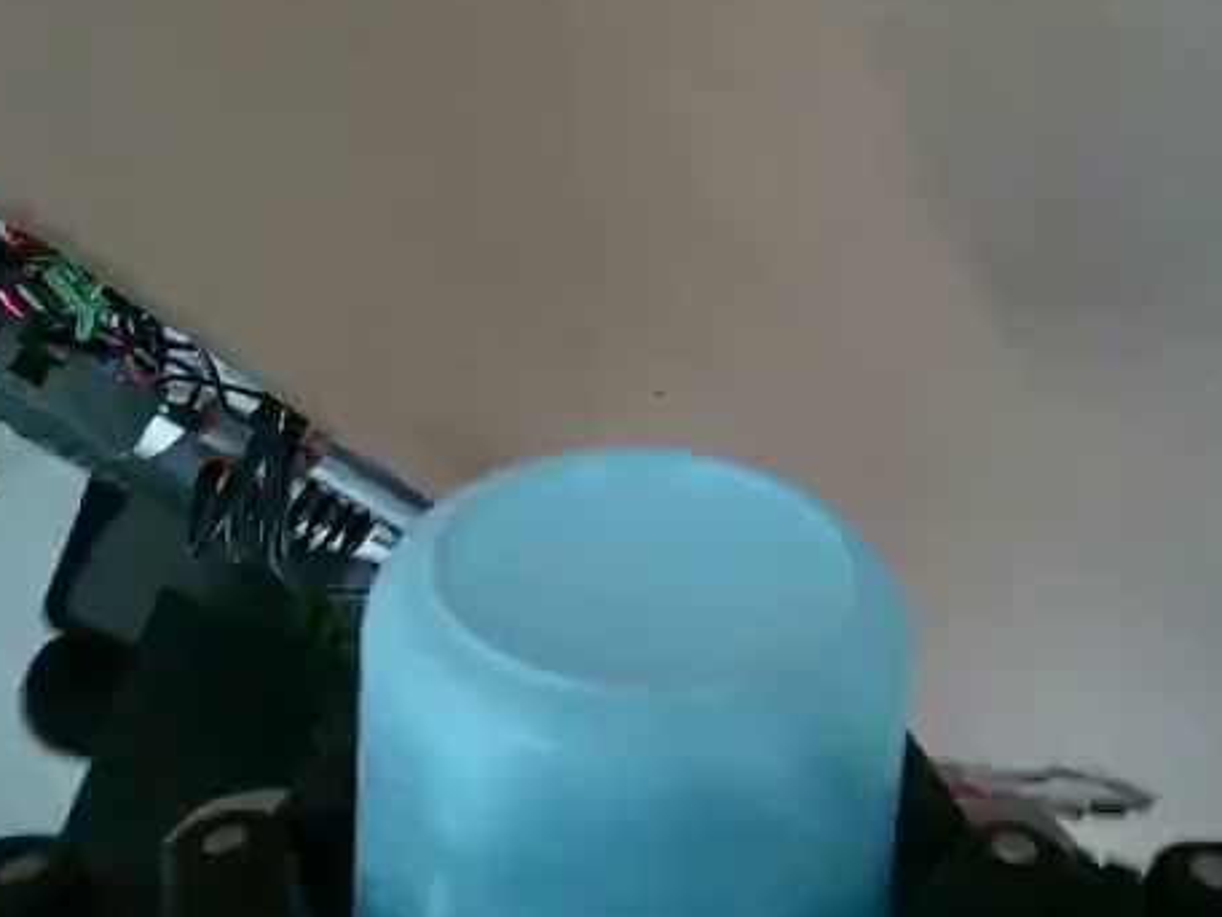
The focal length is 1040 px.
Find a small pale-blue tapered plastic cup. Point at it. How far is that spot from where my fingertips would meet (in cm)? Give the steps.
Where the fingertips would meet: pixel (641, 722), depth ≈ 15.6 cm
Small pale-blue tapered plastic cup: pixel (633, 693), depth ≈ 9.2 cm
Forward = object depth - fingertip depth = 9.2 - 15.6 = -6.4 cm
Right of the fingertips ≈ 0.3 cm
Down from the fingertips ≈ -2.3 cm
Straight-line distance = sqrt(forward^2 + right^2 + down^2) = sqrt((-6.4)^2 + 0.3^2 + (-2.3)^2) = 6.8 cm
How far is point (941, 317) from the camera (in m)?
0.280
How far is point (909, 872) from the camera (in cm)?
11.4
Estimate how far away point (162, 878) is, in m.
0.097
